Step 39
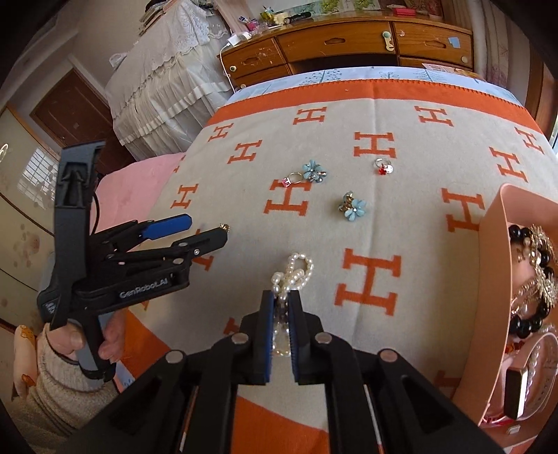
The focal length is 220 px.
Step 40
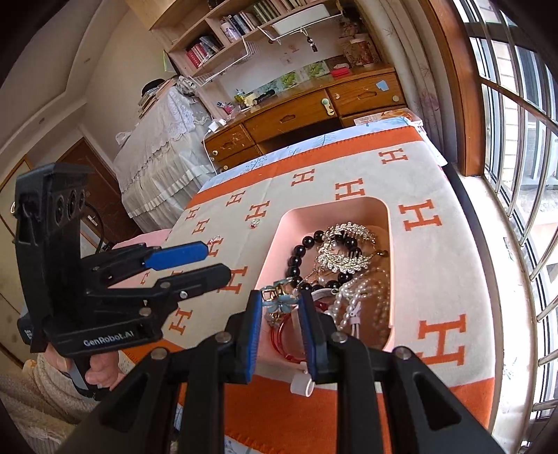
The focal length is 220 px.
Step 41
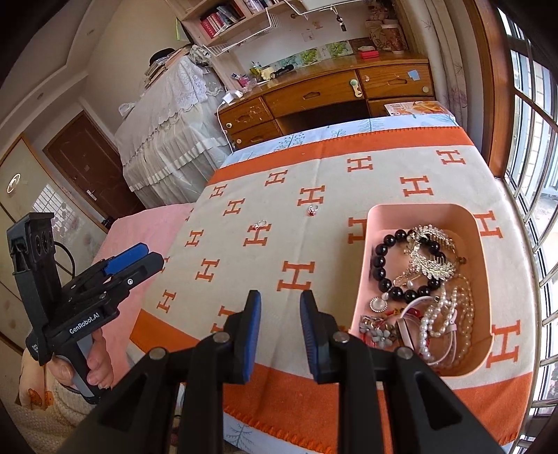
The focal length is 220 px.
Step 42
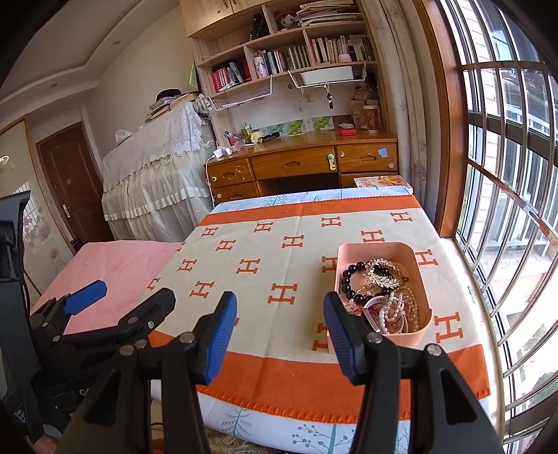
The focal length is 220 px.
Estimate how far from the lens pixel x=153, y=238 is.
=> around 165.8 centimetres
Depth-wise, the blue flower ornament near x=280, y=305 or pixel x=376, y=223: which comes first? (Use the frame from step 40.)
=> the blue flower ornament near x=280, y=305
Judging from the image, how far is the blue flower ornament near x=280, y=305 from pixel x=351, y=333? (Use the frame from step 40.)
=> around 7.7 centimetres
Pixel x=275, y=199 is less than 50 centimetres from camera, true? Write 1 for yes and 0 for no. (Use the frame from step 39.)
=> 1
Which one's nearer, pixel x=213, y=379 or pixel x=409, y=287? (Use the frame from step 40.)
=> pixel x=213, y=379
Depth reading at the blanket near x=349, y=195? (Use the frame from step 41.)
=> around 31.4 centimetres
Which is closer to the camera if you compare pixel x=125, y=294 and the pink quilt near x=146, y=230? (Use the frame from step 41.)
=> pixel x=125, y=294
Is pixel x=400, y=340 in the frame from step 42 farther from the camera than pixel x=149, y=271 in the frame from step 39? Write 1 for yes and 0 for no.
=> 1
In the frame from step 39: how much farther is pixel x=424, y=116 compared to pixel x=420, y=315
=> around 6.9 centimetres
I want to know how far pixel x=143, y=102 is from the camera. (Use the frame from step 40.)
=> around 122.1 centimetres
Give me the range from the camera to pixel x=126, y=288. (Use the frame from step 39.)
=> around 10.3 centimetres
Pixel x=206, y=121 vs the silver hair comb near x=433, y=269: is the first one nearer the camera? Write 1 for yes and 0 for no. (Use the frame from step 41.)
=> 0
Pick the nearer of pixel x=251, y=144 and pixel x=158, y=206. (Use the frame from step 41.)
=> pixel x=251, y=144
